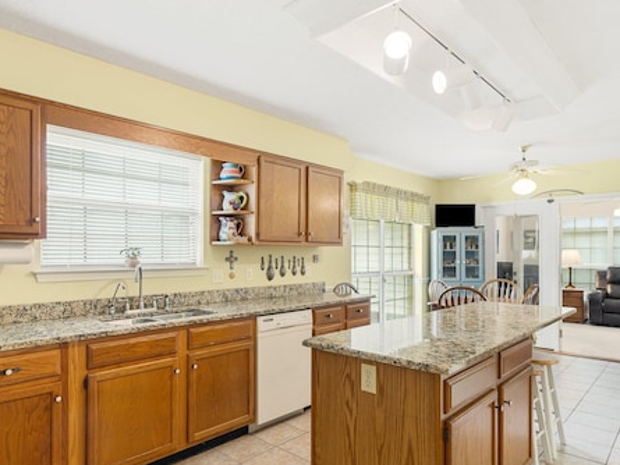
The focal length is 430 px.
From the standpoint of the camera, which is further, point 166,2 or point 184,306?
point 184,306

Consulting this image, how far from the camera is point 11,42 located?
2.37 m

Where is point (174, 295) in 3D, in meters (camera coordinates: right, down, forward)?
(-1.01, 0.47, 3.11)

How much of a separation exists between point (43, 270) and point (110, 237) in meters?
0.54

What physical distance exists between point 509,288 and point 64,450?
551 cm

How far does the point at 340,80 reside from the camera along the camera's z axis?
124 inches

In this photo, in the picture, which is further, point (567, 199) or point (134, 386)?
point (567, 199)

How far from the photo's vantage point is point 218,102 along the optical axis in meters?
3.45

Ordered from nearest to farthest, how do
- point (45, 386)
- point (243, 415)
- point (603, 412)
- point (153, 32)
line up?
1. point (45, 386)
2. point (153, 32)
3. point (243, 415)
4. point (603, 412)

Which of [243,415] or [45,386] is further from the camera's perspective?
[243,415]

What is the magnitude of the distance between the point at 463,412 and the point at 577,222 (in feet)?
28.8

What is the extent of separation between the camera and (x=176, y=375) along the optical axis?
251cm

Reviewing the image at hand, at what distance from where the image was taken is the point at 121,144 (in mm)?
2922

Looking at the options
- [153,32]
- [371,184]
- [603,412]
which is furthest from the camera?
[371,184]

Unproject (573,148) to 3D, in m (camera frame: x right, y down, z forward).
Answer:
(2.92, -0.93, 5.14)

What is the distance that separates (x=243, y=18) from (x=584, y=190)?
5.31 m

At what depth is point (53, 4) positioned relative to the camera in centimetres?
216

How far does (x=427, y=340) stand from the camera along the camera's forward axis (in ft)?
6.54

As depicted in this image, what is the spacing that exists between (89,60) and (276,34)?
1.22 m

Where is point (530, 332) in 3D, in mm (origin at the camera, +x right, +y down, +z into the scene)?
(1115, 514, 2272)

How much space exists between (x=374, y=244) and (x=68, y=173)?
3862 millimetres

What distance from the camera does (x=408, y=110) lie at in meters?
3.80

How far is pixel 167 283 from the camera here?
308 centimetres
